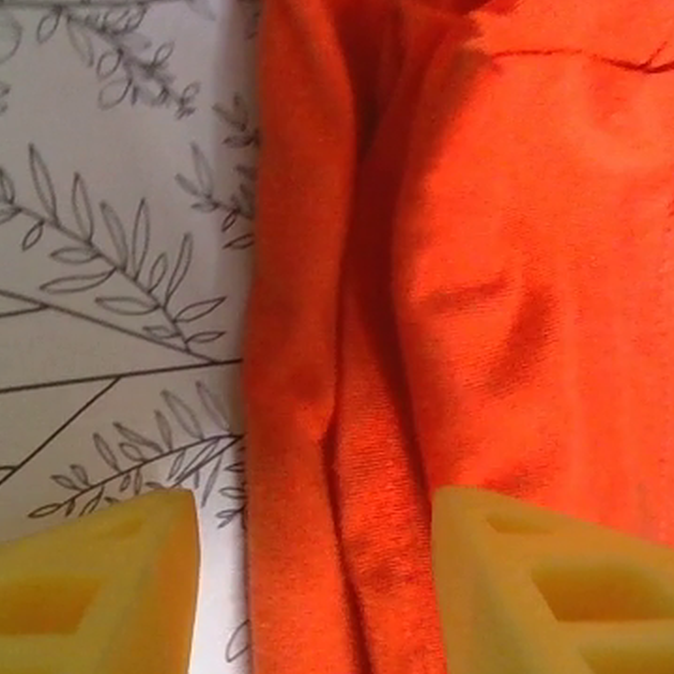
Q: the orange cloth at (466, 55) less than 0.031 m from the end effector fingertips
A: No
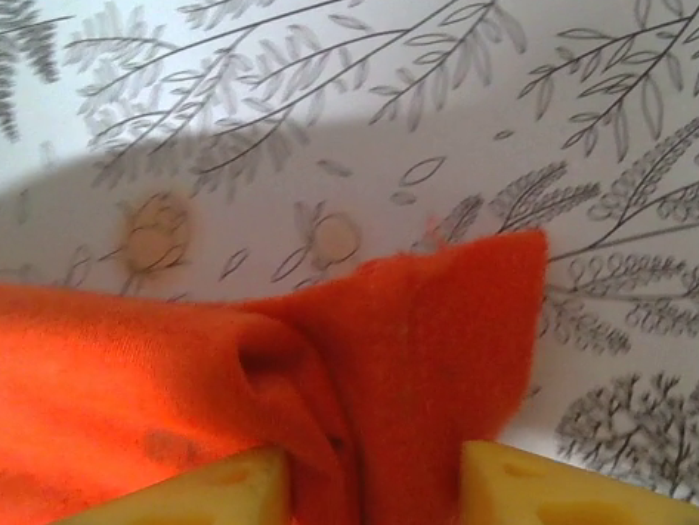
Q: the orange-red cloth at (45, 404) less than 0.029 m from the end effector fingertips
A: No
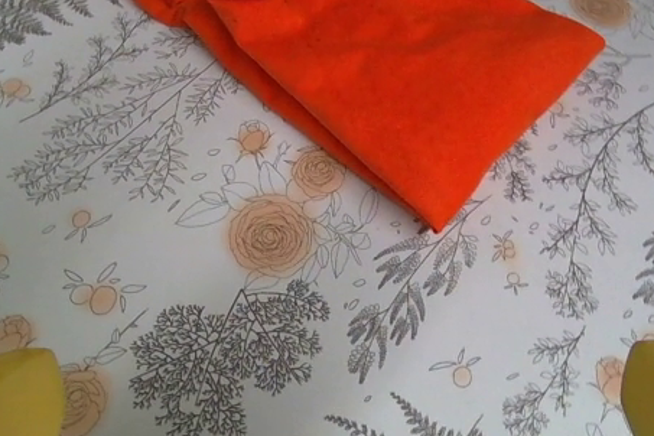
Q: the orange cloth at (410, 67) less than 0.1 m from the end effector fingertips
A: No
